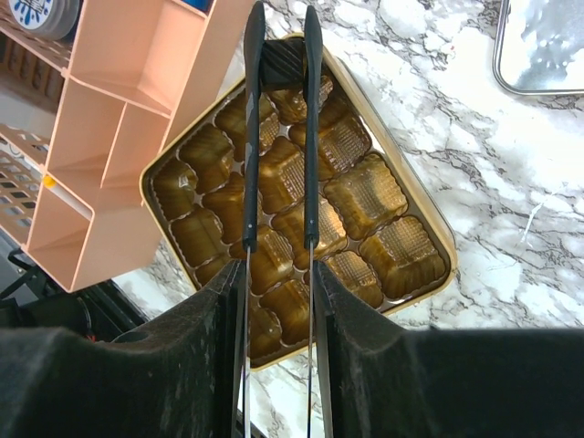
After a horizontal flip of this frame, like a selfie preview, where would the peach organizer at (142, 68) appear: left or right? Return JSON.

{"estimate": "right"}

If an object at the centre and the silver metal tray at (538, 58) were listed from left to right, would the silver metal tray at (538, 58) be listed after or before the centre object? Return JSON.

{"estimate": "after"}

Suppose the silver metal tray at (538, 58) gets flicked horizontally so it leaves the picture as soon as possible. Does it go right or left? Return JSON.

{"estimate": "right"}

